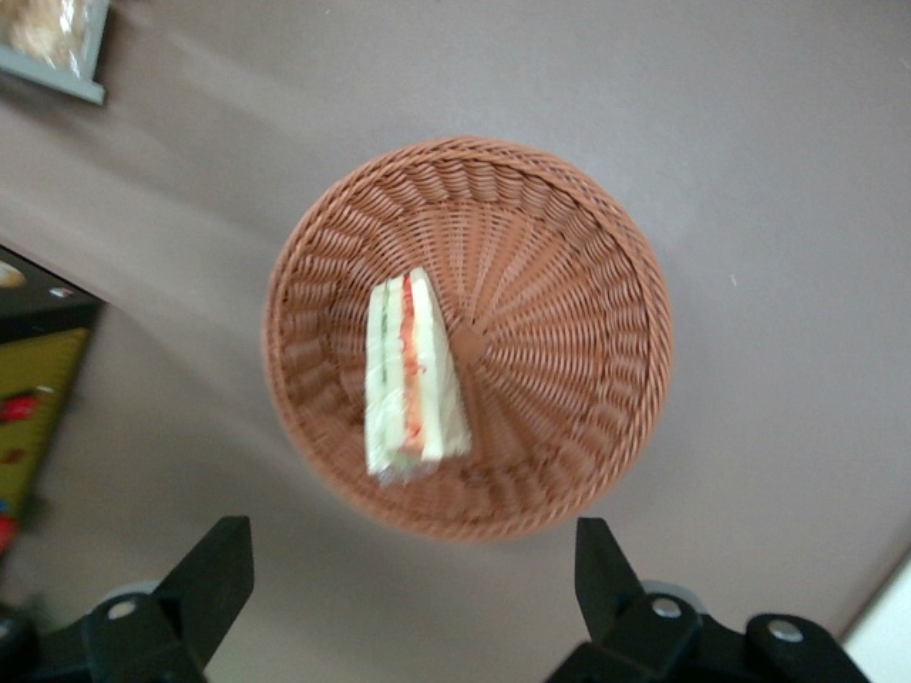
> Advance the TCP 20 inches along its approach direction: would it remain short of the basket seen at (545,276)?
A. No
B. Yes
A
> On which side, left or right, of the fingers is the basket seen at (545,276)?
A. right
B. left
A
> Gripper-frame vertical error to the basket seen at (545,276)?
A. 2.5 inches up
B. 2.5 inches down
A
